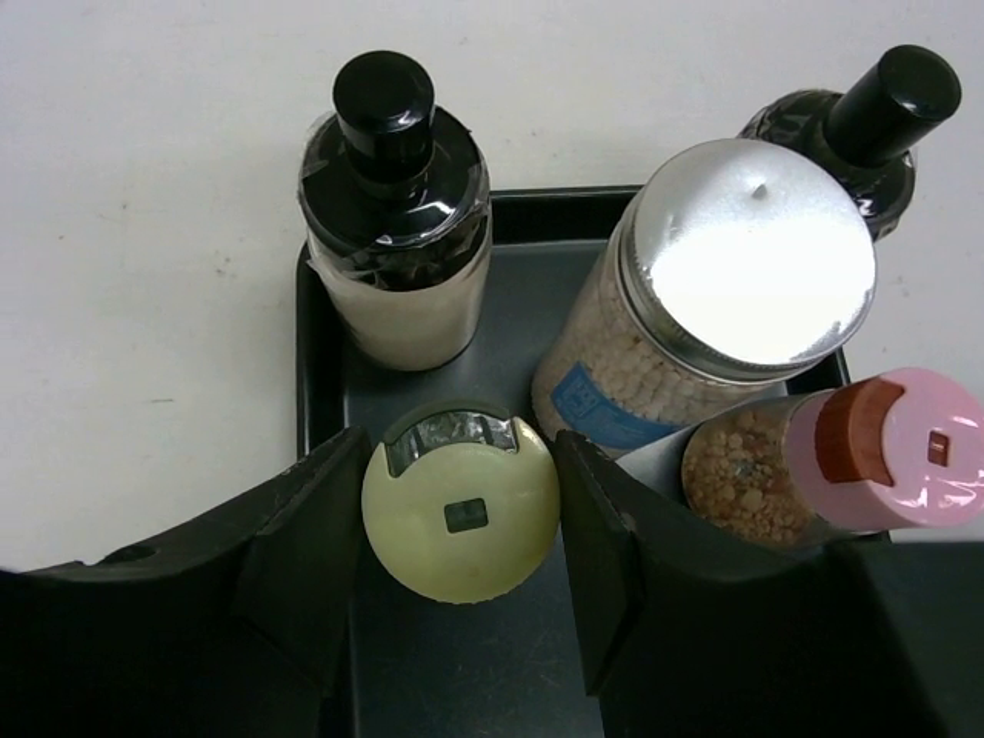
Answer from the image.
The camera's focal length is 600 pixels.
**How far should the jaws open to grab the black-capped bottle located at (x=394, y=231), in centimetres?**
5.6 cm

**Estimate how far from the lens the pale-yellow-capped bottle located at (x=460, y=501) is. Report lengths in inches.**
5.5 in

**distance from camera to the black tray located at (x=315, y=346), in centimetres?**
25.6 cm

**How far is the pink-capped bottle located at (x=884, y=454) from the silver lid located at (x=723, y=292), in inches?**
3.3 in

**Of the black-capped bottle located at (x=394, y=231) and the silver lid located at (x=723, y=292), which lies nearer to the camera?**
The silver lid

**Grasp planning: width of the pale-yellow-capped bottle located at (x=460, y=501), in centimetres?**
4.7 cm

